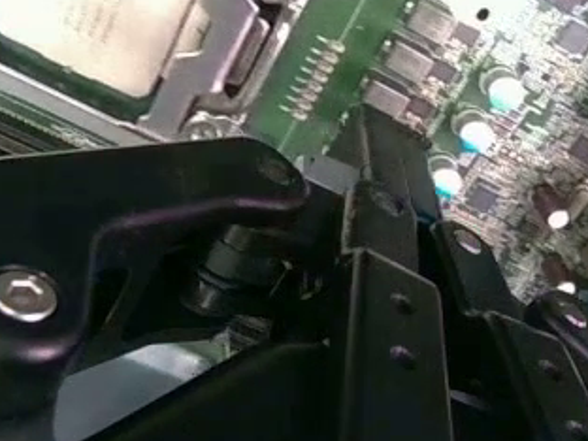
farther from viewpoint the spot at 408,149 vs the spot at 242,300:
the spot at 408,149
closest to lens, the spot at 155,185 or the spot at 372,49:
the spot at 155,185
farther from camera (the spot at 172,406 vs the spot at 479,276):
the spot at 479,276
the spot at 566,153 depth from viewpoint:
7.3in
